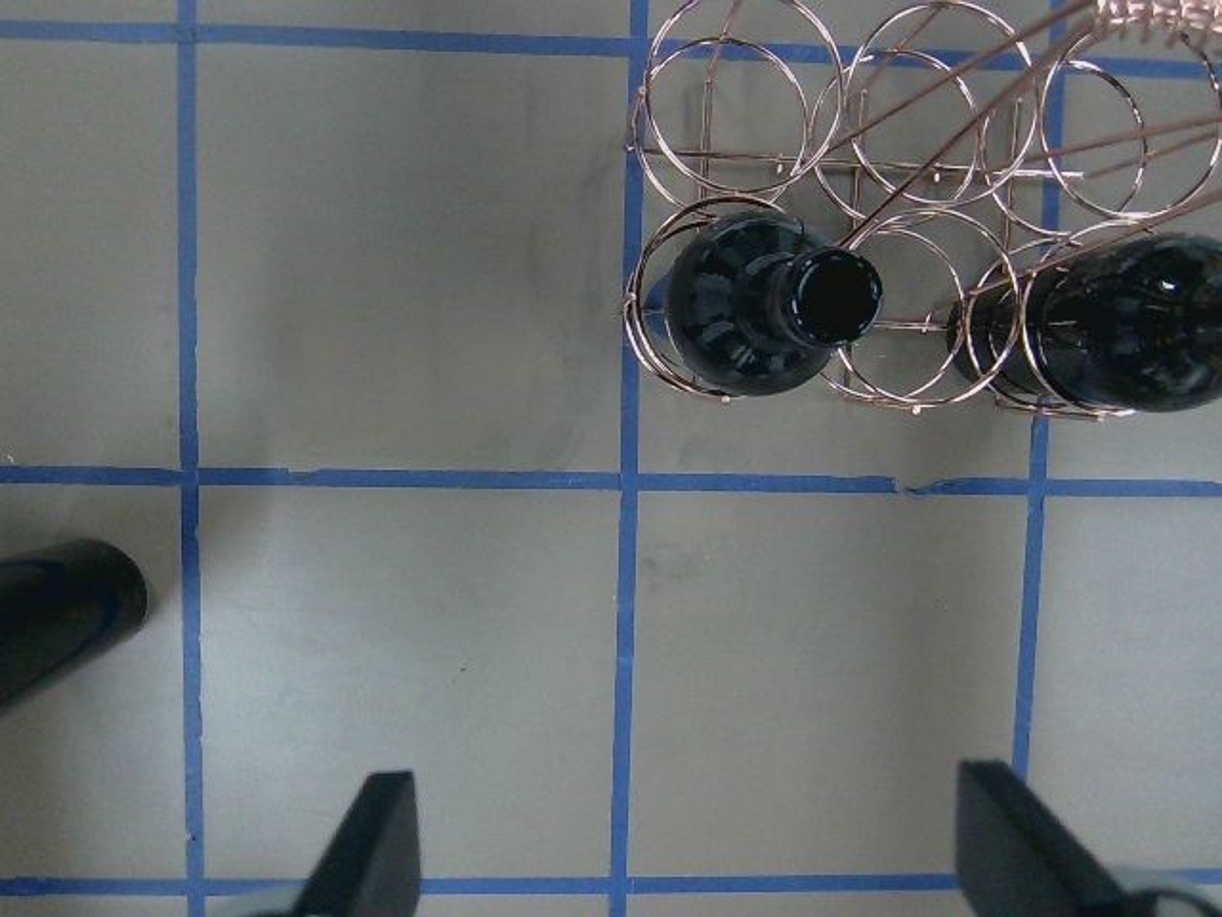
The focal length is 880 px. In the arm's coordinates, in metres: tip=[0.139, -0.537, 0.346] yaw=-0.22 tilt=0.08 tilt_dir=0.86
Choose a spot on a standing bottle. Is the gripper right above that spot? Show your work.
Standing bottle: pixel (741, 316)
Where the gripper would land: (616, 548)
Offset right in the image ~ 0.038 m
Offset up in the image ~ 0.104 m
Image right, in the arm's axes = (cos(yaw), sin(yaw)) = (cos(-0.22), sin(-0.22)) = (0.976, -0.218)
Image up, in the arm's axes = (-sin(yaw), cos(yaw)) = (0.218, 0.976)
Move = offset right * image right + offset up * image up = 0.038 * (0.976, -0.218) + 0.104 * (0.218, 0.976) = (0.060, 0.093) m
Goal = tip + move = (0.139, -0.537) + (0.060, 0.093) = (0.199, -0.444) m
Length of the move = sqrt(0.060**2 + 0.093**2) = 0.111 m
Lined up (within 0.02 m)? 0.111 >= 0.02, so no
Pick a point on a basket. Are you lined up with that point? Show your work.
Basket: pixel (898, 117)
Where the gripper would land: (616, 548)
Offset right in the image ~ 0.163 m
Offset up in the image ~ 0.239 m
Image right, in the arm's axes = (cos(yaw), sin(yaw)) = (cos(-0.22), sin(-0.22)) = (0.976, -0.218)
Image up, in the arm's axes = (-sin(yaw), cos(yaw)) = (0.218, 0.976)
Move = offset right * image right + offset up * image up = 0.163 * (0.976, -0.218) + 0.239 * (0.218, 0.976) = (0.211, 0.198) m
Goal = tip + move = (0.139, -0.537) + (0.211, 0.198) = (0.350, -0.339) m
Length of the move = sqrt(0.211**2 + 0.198**2) = 0.289 m
Lined up (within 0.02 m)? 0.289 >= 0.02, so no
